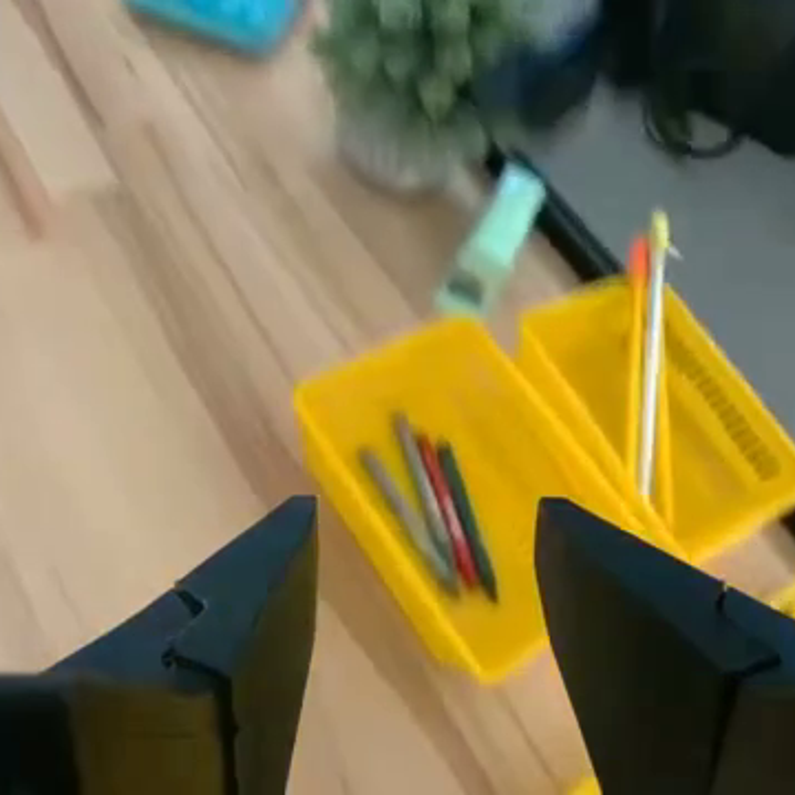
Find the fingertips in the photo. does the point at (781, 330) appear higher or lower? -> In the photo, the point at (781, 330) appears higher than the fingertips.
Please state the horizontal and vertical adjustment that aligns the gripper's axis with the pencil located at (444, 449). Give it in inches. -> It's 1.2 in right and 4.2 in down.
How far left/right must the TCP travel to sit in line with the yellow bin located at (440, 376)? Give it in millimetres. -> 28 mm right, approximately.
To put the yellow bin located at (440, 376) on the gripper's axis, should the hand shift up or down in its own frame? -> Move the gripper down.
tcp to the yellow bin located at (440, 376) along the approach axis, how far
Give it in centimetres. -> Close to 27.7 cm.
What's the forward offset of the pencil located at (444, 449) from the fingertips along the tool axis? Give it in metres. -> 0.260 m more.
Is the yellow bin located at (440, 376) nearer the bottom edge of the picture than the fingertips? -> No.
